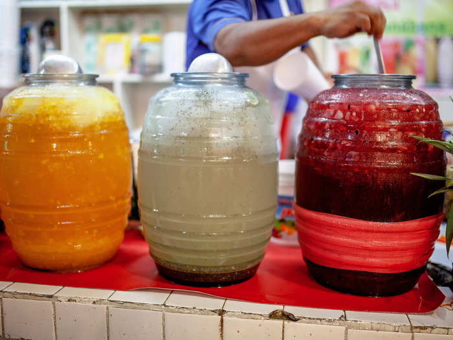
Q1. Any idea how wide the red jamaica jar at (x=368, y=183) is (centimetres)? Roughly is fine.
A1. Around 29 centimetres.

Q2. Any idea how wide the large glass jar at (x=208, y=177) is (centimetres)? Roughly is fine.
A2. Around 28 centimetres.

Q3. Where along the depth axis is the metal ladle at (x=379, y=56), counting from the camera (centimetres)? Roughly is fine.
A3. Around 158 centimetres.

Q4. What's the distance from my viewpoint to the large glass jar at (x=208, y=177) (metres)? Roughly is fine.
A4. Around 1.43 metres.

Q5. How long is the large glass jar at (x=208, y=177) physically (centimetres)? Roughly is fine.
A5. Around 42 centimetres.

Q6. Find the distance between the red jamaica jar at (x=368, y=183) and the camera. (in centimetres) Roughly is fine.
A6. Around 142 centimetres.

